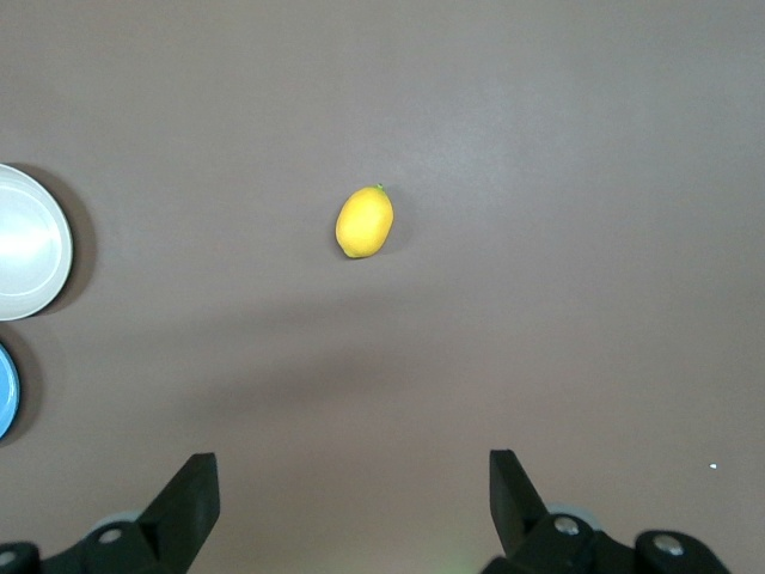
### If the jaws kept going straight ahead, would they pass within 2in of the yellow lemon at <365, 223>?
No.

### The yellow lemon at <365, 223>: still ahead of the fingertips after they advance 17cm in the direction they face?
Yes.

